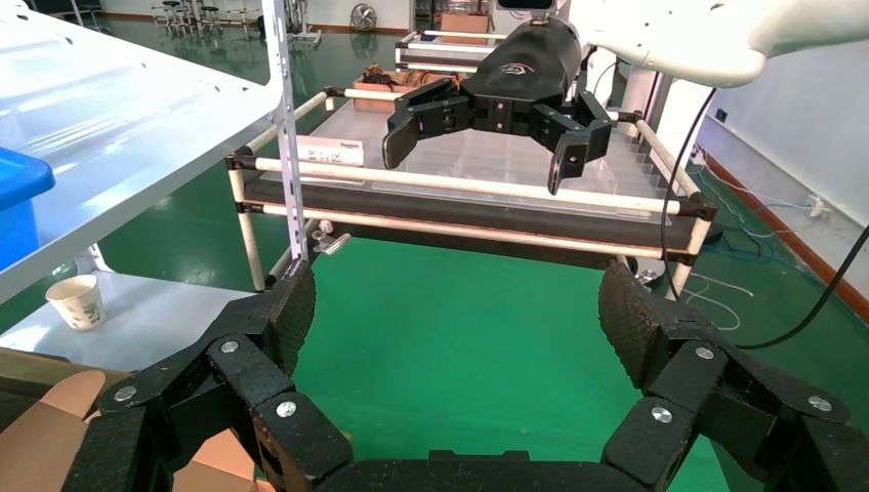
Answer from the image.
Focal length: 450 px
Quick question, how long is the paper cup, in centimeters?
=> In real life, the paper cup is about 10 cm long.
Need depth of the paper cup from the camera. (Unit: centimeters)
=> The distance from the camera to the paper cup comes out to 76 cm.
